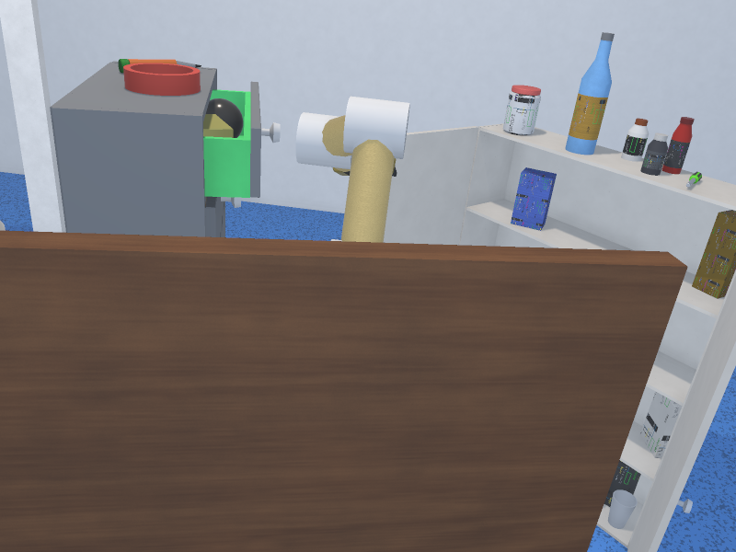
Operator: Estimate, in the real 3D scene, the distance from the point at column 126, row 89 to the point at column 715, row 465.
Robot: ~219.8 centimeters
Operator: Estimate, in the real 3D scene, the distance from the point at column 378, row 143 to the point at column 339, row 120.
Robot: ~11.0 centimeters
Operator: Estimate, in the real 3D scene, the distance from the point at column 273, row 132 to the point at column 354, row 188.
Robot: ~22.7 centimeters
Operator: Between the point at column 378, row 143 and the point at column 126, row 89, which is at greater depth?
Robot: the point at column 378, row 143
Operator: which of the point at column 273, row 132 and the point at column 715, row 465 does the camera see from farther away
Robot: the point at column 715, row 465
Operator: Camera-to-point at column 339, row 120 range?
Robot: ~110.5 centimeters
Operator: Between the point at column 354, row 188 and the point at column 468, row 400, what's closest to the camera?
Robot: the point at column 468, row 400
